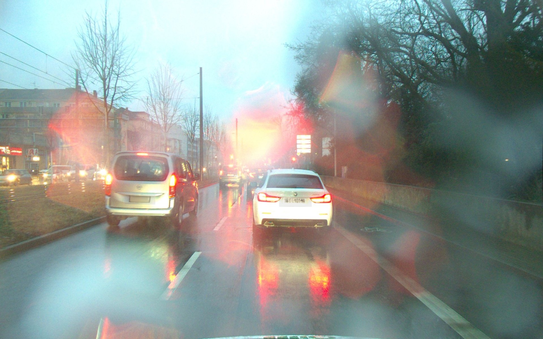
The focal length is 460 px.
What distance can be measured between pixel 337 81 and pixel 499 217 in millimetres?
20644

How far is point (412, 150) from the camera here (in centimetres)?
1826

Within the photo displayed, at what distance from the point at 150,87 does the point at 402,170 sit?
14.9 meters

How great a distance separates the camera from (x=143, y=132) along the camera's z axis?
10451 mm

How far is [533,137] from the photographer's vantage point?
13956 millimetres

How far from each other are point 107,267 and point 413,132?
47.6 feet

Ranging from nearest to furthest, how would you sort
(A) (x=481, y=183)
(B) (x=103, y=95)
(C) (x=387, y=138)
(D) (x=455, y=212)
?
(D) (x=455, y=212) < (A) (x=481, y=183) < (B) (x=103, y=95) < (C) (x=387, y=138)

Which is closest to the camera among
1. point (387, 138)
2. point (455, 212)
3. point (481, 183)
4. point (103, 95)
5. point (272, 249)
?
point (272, 249)

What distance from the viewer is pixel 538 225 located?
8051 millimetres

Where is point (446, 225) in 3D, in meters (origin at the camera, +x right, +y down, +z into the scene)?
(4.44, 1.46, 11.87)

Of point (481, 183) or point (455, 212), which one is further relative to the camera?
point (481, 183)

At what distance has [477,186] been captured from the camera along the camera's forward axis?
43.5 ft

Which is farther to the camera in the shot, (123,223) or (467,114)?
(467,114)

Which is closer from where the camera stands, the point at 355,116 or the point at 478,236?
the point at 478,236

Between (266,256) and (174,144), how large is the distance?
3247mm

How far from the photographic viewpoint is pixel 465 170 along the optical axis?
13826 millimetres

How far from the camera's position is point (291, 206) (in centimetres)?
978

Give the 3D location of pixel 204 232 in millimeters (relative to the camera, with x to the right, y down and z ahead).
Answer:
(-1629, 1431, 10382)

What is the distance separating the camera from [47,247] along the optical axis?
27.3ft

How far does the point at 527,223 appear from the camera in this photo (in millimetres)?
8440

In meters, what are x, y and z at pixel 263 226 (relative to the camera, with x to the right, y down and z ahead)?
(-0.26, 1.21, 9.70)

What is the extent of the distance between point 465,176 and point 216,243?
27.1ft

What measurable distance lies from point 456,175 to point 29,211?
13627mm
